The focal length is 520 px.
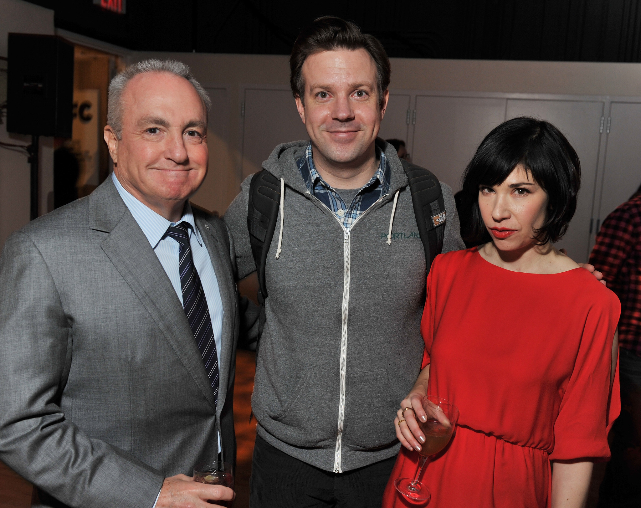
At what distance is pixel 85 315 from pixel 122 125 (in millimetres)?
520

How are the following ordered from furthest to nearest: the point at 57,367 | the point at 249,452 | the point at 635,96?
the point at 635,96
the point at 249,452
the point at 57,367

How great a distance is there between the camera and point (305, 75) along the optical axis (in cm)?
175

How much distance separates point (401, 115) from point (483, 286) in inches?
219

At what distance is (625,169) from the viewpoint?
6.23m

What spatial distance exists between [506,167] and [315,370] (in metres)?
0.80

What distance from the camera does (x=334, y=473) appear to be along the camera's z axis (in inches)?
64.3

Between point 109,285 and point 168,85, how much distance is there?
1.82ft

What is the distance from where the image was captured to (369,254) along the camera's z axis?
5.41 ft

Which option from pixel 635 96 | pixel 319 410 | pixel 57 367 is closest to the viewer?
pixel 57 367

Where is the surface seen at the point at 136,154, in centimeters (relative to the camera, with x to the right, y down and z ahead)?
(-48, -26, 137)

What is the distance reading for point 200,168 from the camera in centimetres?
145

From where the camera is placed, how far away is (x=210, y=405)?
1.44 metres

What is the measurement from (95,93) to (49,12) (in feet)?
6.70

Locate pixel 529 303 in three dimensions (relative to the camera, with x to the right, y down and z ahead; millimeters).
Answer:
(545, 128, 1363)

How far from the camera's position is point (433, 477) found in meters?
1.38

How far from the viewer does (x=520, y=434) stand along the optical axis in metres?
1.30

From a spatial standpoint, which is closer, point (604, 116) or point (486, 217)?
point (486, 217)

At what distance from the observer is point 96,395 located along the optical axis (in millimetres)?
1271

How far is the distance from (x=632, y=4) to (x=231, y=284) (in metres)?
6.75

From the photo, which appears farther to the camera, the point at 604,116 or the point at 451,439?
the point at 604,116

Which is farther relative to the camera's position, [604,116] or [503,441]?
[604,116]

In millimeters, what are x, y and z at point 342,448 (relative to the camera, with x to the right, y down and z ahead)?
(68, 602, 1622)
